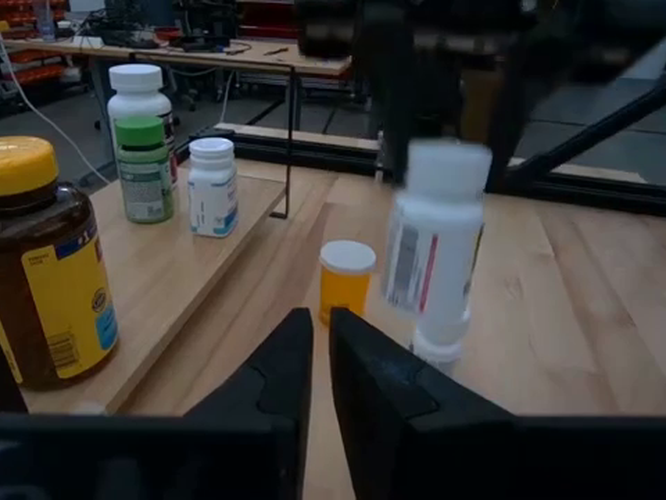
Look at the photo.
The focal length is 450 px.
If you cropped inward from the right edge of this photo, which would be cut off first, the yellow lid or the small white bottle seen at (214, 168)?
Options: the small white bottle | the yellow lid
Answer: the small white bottle
Seen from the reverse side of a transparent slide of this photo, which side of the yellow lid is the small white bottle seen at (214, 168) on: right or left?
Options: right | left
Answer: left
